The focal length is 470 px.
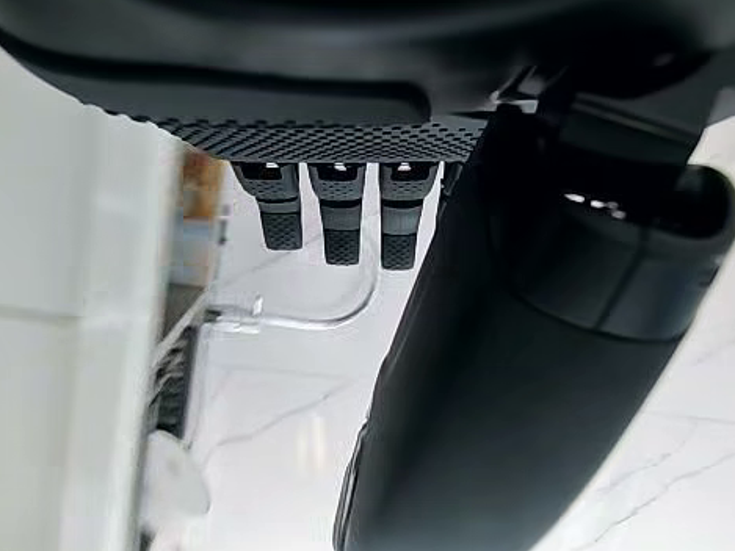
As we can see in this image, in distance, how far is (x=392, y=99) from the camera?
0.06 m

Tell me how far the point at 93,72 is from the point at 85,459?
43.1 cm

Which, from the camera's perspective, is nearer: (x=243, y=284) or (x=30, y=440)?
(x=30, y=440)

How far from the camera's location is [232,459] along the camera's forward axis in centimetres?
98.3

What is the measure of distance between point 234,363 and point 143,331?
1.748ft

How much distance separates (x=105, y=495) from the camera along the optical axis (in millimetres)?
413

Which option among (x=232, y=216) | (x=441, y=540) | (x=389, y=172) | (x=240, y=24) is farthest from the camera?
(x=232, y=216)

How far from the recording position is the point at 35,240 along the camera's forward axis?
39.4cm

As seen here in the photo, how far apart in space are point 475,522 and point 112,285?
37.7 centimetres

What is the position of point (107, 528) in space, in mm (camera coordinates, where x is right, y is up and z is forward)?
(-222, -215, 422)

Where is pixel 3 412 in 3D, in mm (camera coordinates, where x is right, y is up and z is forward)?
(-306, -115, 416)

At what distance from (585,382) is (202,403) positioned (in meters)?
0.99

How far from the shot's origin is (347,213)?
0.560ft

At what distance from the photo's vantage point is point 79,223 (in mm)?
383

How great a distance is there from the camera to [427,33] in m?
0.05

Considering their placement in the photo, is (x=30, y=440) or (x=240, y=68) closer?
(x=240, y=68)

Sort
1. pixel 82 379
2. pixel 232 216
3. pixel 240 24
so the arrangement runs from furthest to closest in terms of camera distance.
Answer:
pixel 232 216 > pixel 82 379 > pixel 240 24

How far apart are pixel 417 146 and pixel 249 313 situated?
0.87 m

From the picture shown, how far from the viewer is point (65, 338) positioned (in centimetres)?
40.4

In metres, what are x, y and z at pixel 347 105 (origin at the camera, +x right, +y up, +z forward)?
(-0.003, 0.023, 0.063)

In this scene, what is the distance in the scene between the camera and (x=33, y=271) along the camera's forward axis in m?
0.40

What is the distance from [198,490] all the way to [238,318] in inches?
12.67

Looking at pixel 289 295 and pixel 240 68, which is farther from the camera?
pixel 289 295
